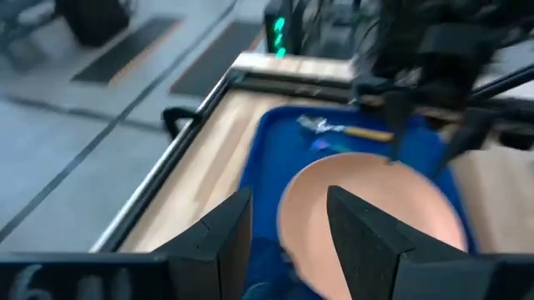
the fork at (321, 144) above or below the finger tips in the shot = above
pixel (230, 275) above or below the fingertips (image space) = below
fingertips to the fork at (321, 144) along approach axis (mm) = 408
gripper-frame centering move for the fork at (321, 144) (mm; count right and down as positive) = (92, 112)
